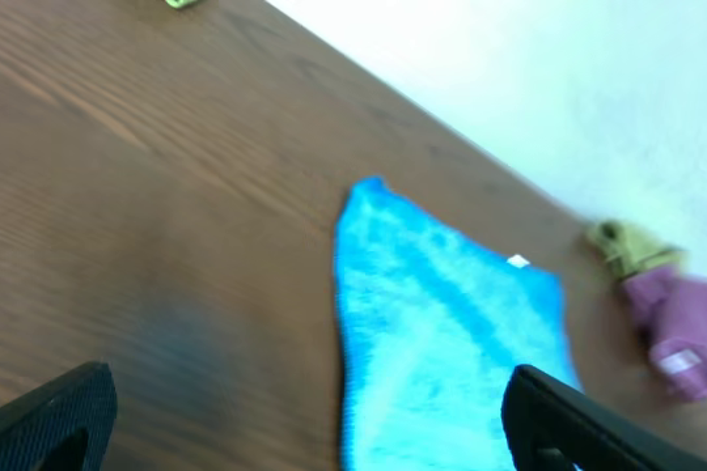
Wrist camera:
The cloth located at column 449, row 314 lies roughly 0.306 metres from the fingertips.
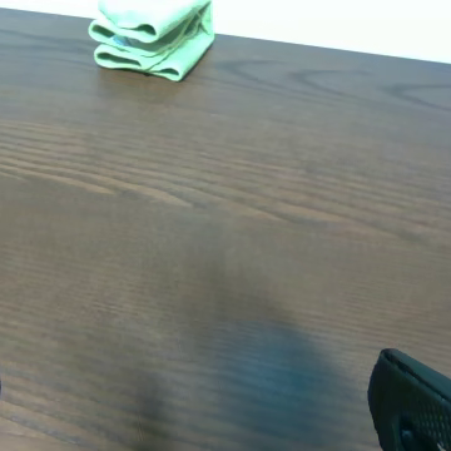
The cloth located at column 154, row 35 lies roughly 0.408 metres from the fingertips.
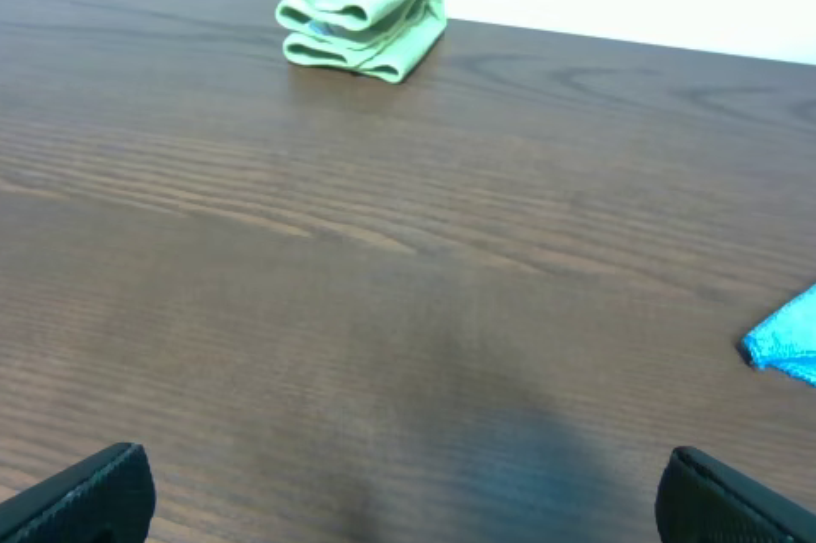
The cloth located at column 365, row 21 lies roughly 0.407 metres from the fingertips.
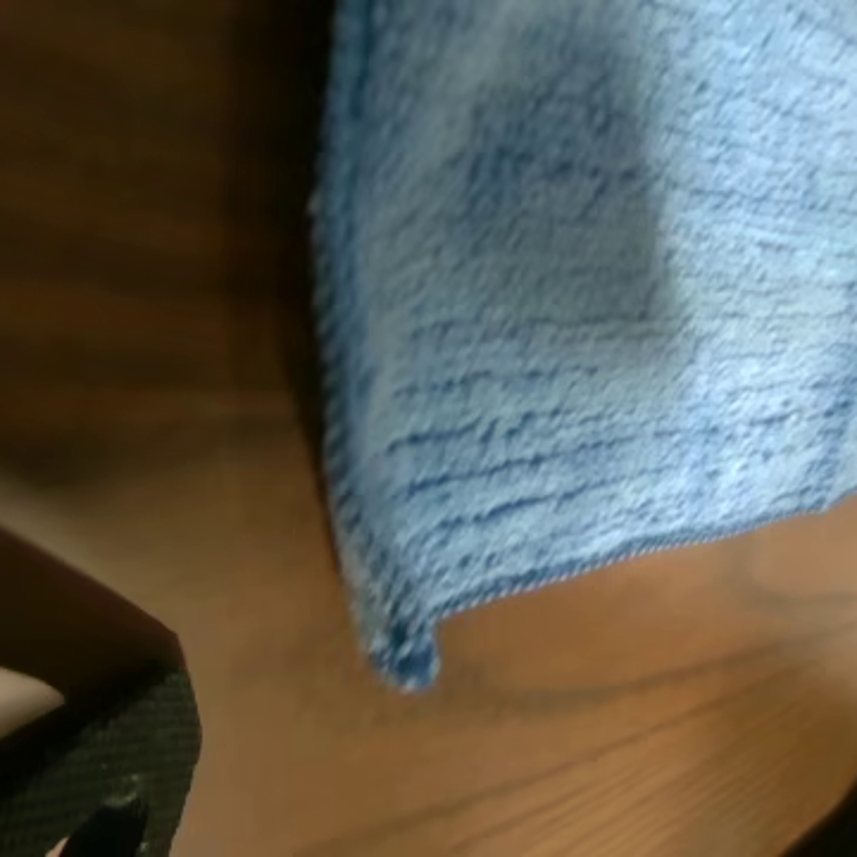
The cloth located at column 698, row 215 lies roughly 0.085 metres from the fingertips.
